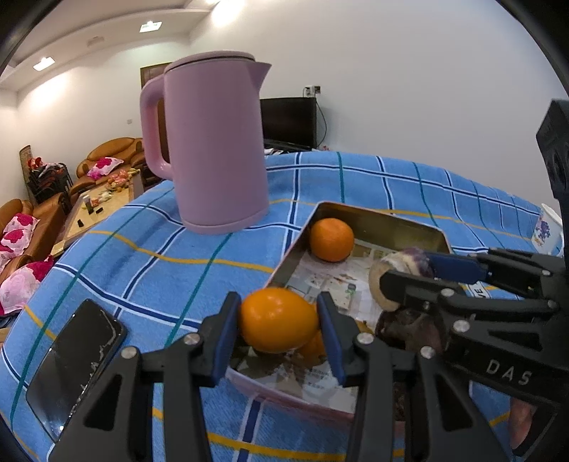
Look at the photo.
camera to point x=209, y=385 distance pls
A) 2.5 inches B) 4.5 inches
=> A)
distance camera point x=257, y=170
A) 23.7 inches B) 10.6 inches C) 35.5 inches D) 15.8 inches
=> B)
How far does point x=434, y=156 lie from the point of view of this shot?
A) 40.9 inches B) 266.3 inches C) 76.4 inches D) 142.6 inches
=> A)
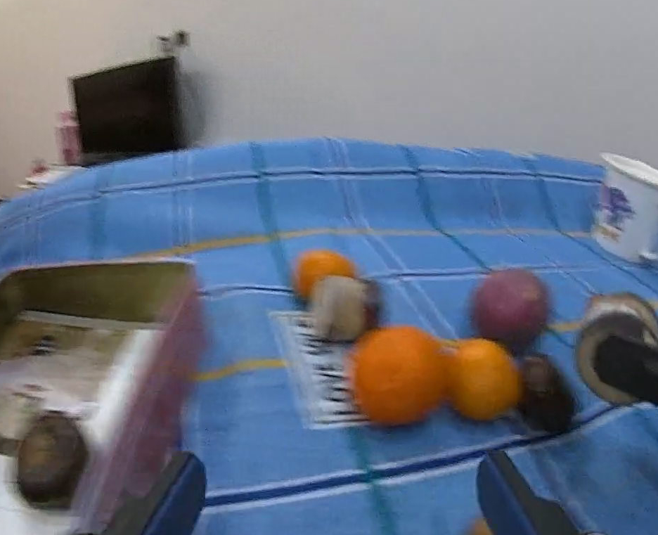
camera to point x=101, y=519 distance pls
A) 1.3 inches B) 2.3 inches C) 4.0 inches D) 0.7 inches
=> C)
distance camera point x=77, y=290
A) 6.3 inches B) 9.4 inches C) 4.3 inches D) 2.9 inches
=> B)
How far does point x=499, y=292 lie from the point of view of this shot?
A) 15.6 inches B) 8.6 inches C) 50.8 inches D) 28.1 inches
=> B)
